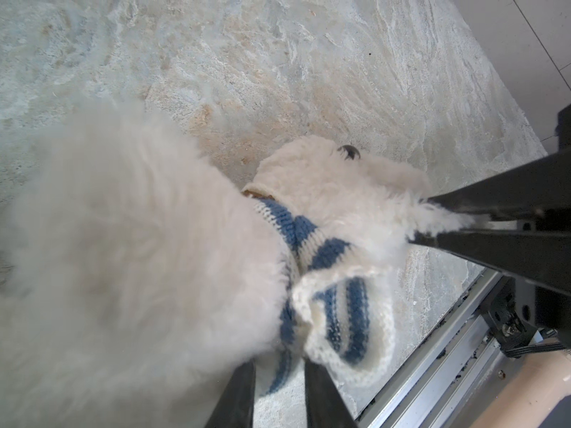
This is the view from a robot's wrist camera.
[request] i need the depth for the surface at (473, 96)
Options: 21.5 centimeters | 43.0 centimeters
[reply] 43.0 centimeters
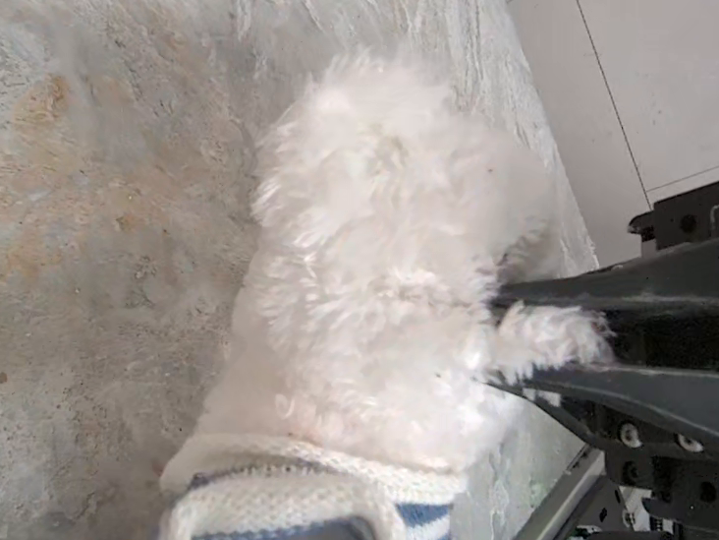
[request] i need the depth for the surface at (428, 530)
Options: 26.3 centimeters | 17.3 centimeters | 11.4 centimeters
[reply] 17.3 centimeters
